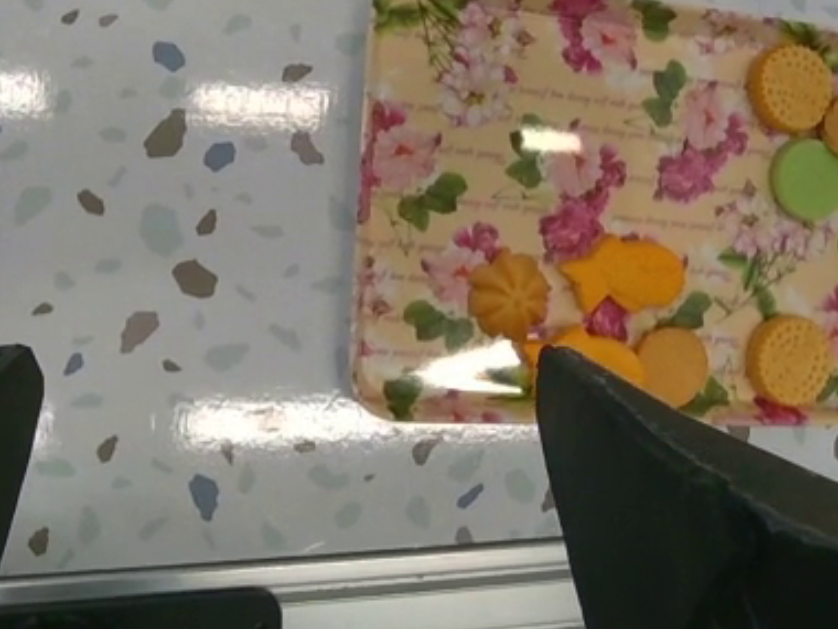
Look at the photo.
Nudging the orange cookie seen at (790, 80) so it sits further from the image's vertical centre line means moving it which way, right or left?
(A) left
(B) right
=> (B)
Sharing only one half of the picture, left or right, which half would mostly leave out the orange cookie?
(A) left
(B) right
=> (A)
